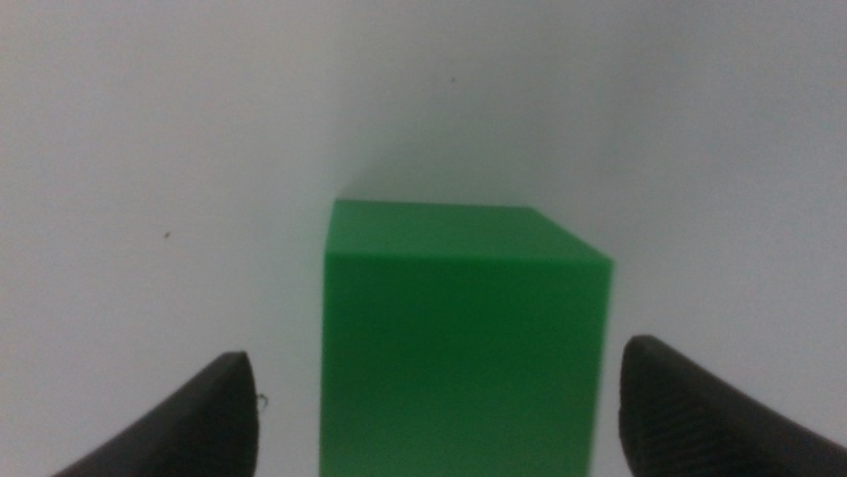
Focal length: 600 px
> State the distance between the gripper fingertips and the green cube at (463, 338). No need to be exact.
Roughly 2 centimetres.
